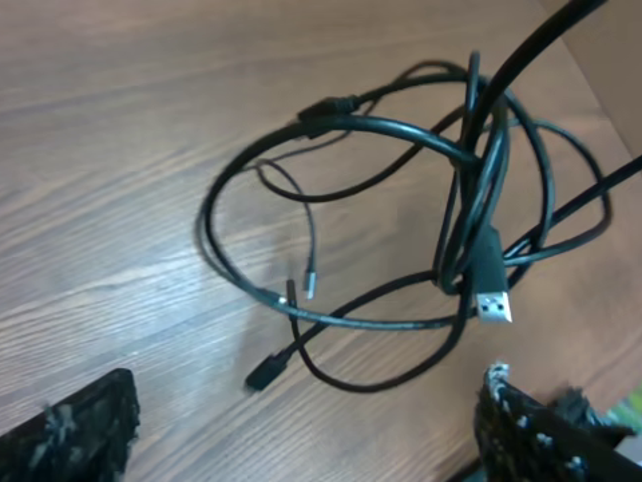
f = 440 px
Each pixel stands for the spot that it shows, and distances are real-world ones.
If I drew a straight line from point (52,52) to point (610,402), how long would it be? About 0.876 meters
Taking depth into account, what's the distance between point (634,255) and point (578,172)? About 0.170 meters
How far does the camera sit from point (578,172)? About 0.758 meters
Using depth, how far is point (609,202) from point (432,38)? About 0.393 meters
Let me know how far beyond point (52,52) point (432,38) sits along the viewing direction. About 0.232 meters
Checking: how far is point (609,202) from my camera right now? About 0.702 meters
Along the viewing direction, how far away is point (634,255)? About 0.748 meters
